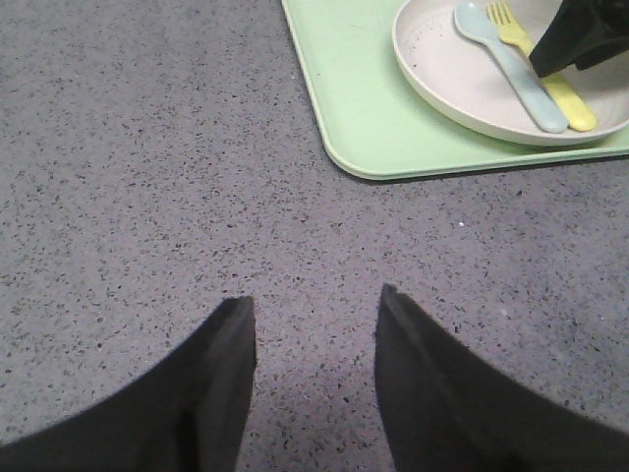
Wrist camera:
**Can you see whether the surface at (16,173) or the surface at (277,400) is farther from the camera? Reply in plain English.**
The surface at (16,173) is farther.

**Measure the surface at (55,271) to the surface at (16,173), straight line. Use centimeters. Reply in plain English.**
Straight line: 8.1 centimeters.

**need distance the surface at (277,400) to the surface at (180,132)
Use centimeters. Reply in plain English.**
Around 19.2 centimeters, point to point.

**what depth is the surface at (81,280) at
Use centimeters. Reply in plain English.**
26.0 centimeters from the camera.

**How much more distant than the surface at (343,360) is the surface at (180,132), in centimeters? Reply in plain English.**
The surface at (180,132) sits 8.6 centimeters further back.

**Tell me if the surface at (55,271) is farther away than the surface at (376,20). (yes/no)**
No.

